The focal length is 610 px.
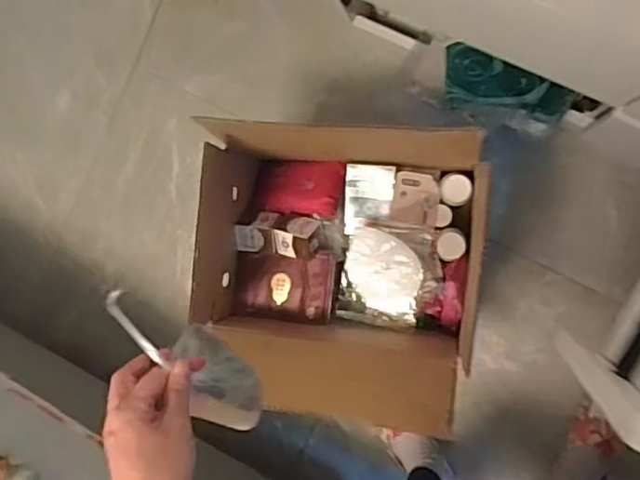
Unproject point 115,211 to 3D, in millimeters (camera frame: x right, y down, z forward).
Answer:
(-388, -54, 1166)

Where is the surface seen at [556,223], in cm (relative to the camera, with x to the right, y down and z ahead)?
(38.7, -2.7, 100.3)

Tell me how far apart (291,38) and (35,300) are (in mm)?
688

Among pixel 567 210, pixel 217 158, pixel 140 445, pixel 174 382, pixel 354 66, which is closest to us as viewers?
pixel 140 445

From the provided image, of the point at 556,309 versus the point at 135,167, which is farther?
the point at 135,167

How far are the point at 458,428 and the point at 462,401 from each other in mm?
50

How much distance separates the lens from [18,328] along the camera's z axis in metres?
1.160

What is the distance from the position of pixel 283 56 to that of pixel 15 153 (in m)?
0.548

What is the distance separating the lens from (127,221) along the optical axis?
116.1 centimetres

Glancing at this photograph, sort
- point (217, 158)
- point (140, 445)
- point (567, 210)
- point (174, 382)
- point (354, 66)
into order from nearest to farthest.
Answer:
point (140, 445)
point (174, 382)
point (217, 158)
point (567, 210)
point (354, 66)

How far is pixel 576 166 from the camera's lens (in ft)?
3.190

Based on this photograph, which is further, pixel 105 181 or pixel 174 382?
pixel 105 181

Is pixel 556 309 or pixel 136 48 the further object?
pixel 136 48

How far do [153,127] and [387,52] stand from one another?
449mm

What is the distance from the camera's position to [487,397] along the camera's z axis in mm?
1046

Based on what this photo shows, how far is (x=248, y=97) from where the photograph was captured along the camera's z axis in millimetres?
1132

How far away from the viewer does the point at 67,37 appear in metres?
1.153

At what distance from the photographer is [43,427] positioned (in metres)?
0.802

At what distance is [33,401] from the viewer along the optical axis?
0.861 m

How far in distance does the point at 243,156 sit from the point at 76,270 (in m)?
0.463

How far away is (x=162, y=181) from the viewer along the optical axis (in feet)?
3.755

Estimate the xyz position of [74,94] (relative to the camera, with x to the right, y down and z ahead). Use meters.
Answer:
(-0.463, -0.275, 1.158)

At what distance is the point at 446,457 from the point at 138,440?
31.99 inches
